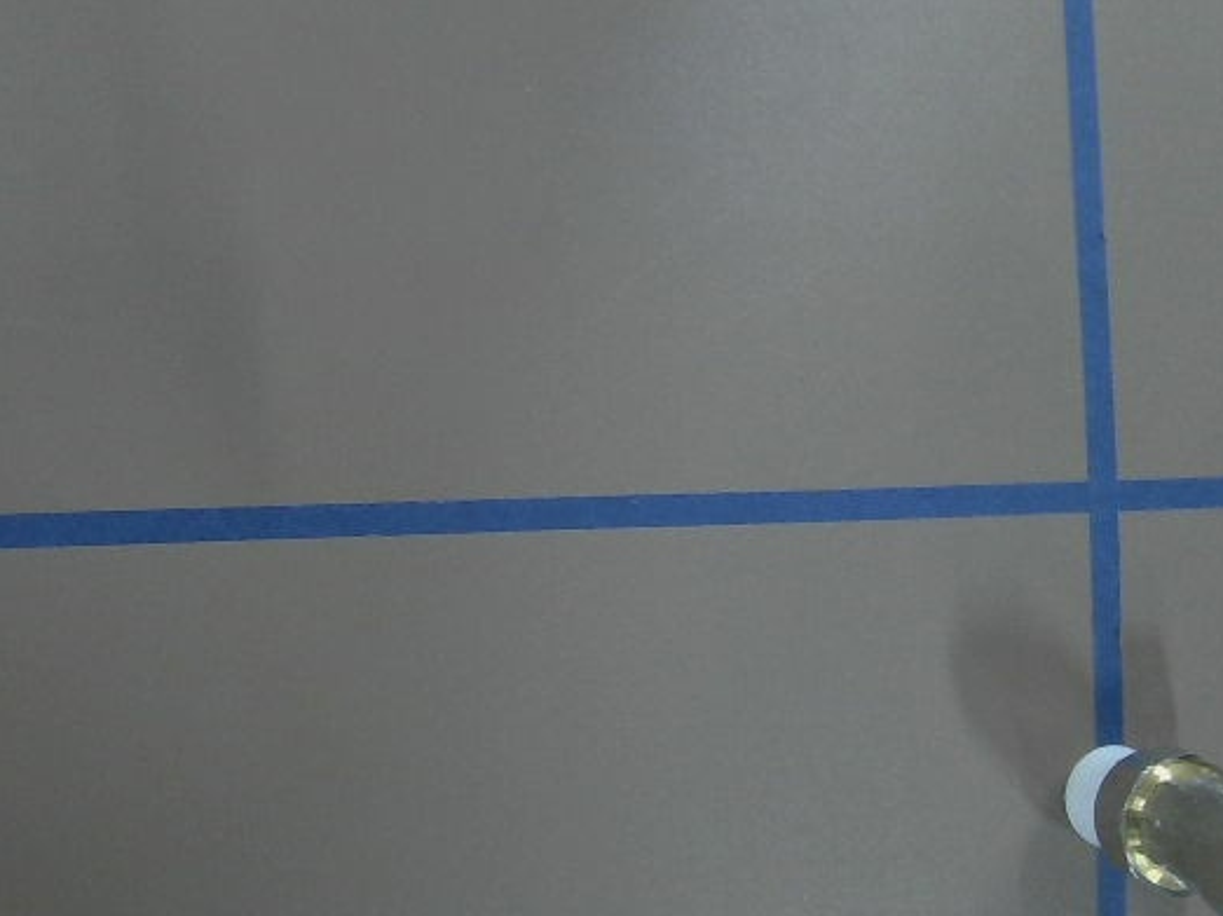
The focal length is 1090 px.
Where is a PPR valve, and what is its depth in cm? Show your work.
Position in the image: (1167, 814)
Edges: (1146, 884), (1211, 765)
Size in pixels = sqrt((1211 - 1146)^2 + (884 - 765)^2) = 136 px
Physical size: about 3.9 cm
Depth = focal length * physical size / size in pixels = 1090 * 3.9 / 136 = 31.3 cm
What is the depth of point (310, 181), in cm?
32.4
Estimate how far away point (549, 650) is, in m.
0.332
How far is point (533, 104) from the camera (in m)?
0.330
